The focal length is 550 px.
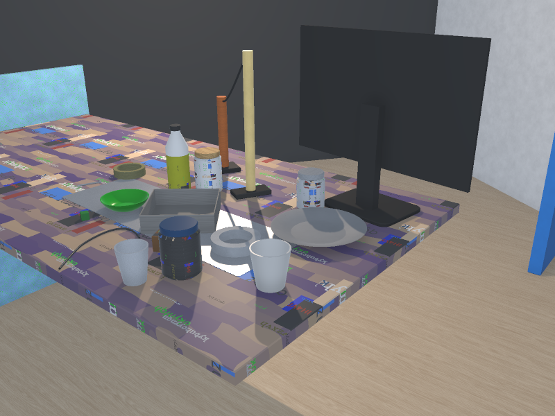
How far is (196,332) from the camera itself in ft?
3.100

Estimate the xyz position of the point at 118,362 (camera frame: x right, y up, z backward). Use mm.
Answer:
(-599, -581, -2057)

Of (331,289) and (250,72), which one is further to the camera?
(250,72)

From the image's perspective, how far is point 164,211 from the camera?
1.432 metres

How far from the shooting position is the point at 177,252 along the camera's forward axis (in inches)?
42.45

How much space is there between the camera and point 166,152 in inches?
59.03

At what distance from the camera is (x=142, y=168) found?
5.588 ft

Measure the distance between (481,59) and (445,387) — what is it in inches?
48.81

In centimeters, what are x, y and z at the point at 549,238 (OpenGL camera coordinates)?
(128.7, -14.6, -259.1)

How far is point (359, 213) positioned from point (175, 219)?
0.508m

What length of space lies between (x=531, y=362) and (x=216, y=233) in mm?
1441

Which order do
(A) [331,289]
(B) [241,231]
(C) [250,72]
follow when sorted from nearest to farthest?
(A) [331,289], (B) [241,231], (C) [250,72]

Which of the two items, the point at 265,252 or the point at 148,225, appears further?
the point at 148,225

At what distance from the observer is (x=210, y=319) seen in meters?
0.980

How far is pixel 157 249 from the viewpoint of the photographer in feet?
4.011

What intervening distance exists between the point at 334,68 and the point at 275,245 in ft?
1.873

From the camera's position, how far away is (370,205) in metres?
1.422

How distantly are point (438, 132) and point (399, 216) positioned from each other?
0.245 m

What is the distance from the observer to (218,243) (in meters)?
1.209

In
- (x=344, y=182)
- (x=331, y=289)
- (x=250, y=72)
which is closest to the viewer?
(x=331, y=289)

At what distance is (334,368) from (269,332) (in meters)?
1.162

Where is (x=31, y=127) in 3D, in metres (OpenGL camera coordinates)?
(-1.027, 0.334, -2.283)
